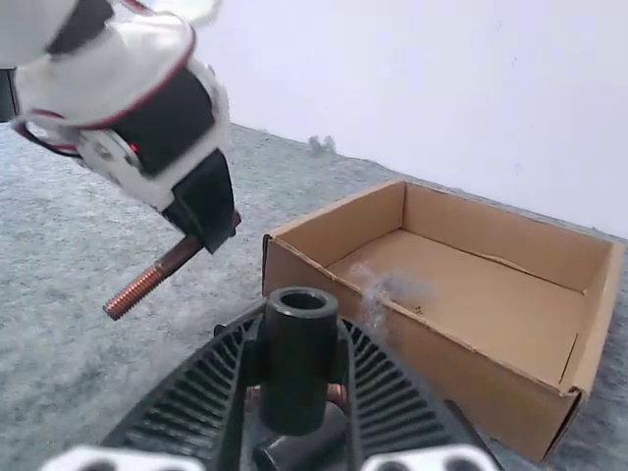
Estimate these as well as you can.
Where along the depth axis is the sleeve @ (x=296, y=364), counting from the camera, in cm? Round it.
11 centimetres
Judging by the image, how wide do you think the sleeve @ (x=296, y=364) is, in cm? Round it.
2 centimetres
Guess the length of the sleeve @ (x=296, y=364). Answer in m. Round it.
0.04 metres
